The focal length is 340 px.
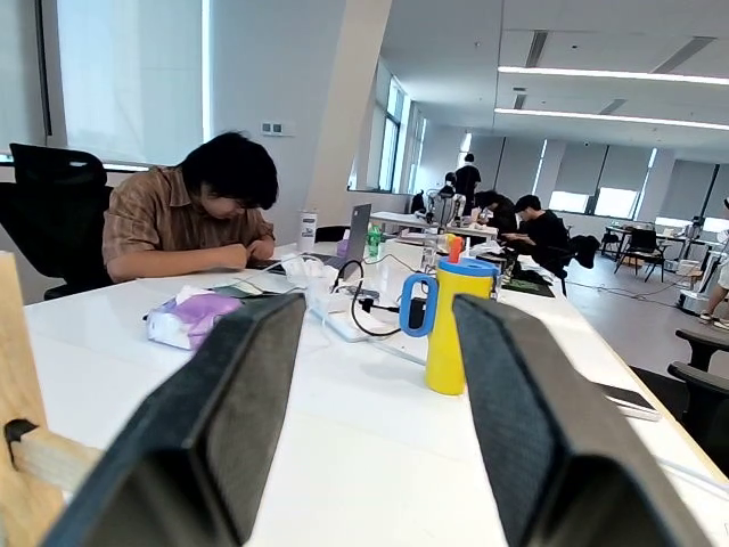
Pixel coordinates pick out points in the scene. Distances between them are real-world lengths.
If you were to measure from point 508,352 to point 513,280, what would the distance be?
145.1cm

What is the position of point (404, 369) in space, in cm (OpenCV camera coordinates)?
(6.3, 13.9, 60.5)

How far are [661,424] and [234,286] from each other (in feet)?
2.94

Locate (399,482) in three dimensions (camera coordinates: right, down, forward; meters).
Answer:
(0.032, 0.204, 0.368)

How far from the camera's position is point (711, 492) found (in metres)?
0.39

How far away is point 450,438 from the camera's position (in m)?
0.45

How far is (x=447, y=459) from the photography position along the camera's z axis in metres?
0.41

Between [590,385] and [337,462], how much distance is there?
0.38m

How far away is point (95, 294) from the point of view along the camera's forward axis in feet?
2.56

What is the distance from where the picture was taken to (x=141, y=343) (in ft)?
1.94

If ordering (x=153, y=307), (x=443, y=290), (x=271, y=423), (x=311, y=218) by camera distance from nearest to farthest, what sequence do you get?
(x=271, y=423) → (x=443, y=290) → (x=153, y=307) → (x=311, y=218)

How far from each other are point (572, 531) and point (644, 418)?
0.62 meters

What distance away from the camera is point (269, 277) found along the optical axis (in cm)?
105.6

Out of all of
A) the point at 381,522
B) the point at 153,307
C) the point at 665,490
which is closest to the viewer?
the point at 665,490

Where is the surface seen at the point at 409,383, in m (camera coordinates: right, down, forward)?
(0.066, 0.151, 0.561)

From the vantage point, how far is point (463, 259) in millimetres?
528

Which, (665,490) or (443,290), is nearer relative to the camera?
(665,490)

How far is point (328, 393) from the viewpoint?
20.12 inches

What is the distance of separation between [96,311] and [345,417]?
1.887 feet

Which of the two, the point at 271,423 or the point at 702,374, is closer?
the point at 271,423

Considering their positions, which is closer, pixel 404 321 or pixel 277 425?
pixel 277 425

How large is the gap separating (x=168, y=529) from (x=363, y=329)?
63.3 centimetres

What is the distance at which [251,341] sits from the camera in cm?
6.6
